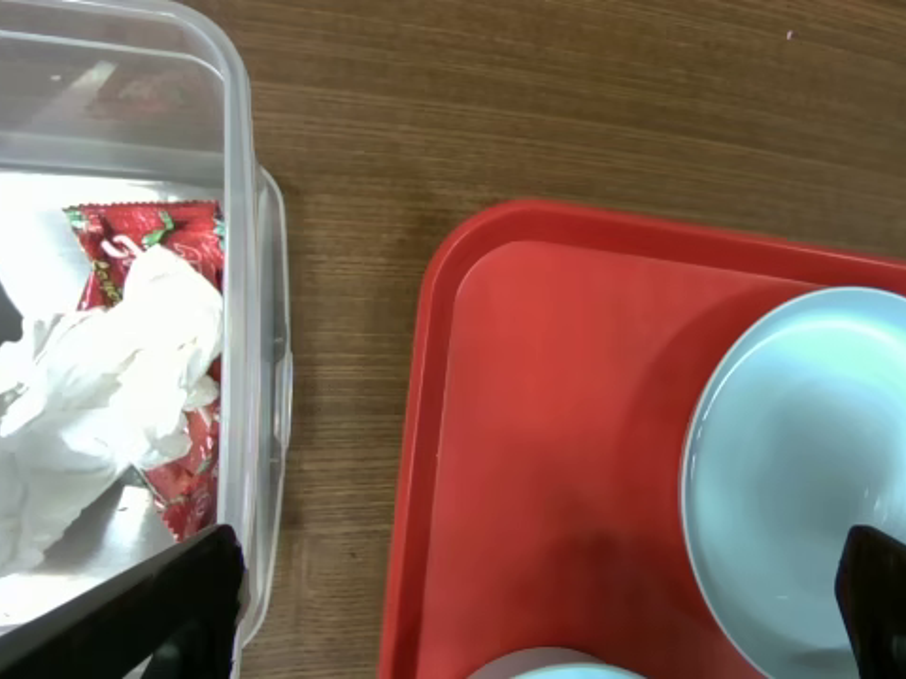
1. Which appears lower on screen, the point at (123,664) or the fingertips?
The point at (123,664) is lower in the shot.
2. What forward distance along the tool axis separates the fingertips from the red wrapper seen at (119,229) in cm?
Something like 13.9 centimeters.
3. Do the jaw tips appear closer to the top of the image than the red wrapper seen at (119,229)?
No.
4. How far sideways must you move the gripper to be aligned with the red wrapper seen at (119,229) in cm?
Maybe 15.0 centimeters left.
